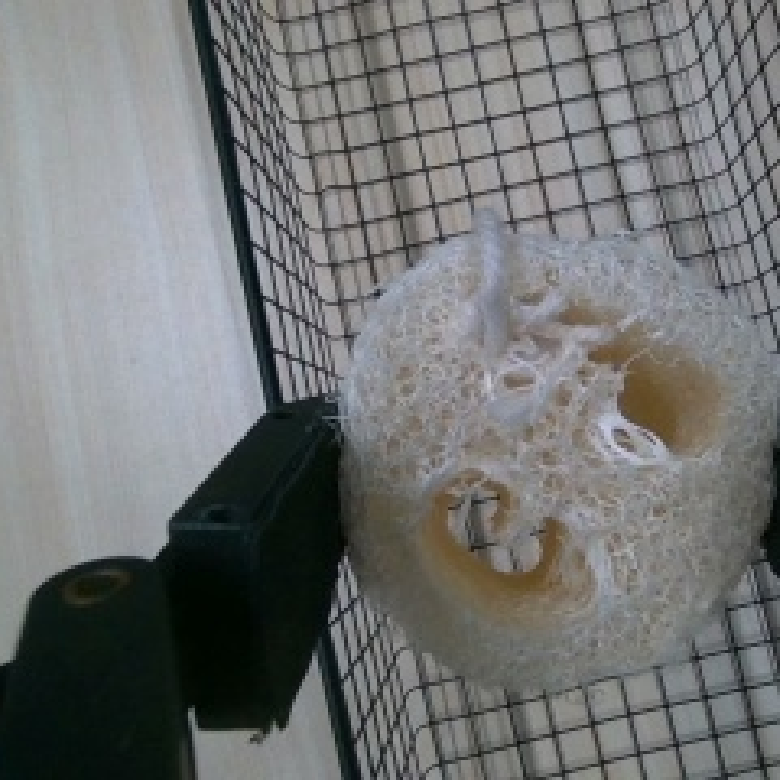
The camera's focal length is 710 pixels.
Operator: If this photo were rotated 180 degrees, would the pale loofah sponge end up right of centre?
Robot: no
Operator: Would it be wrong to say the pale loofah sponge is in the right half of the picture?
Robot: no
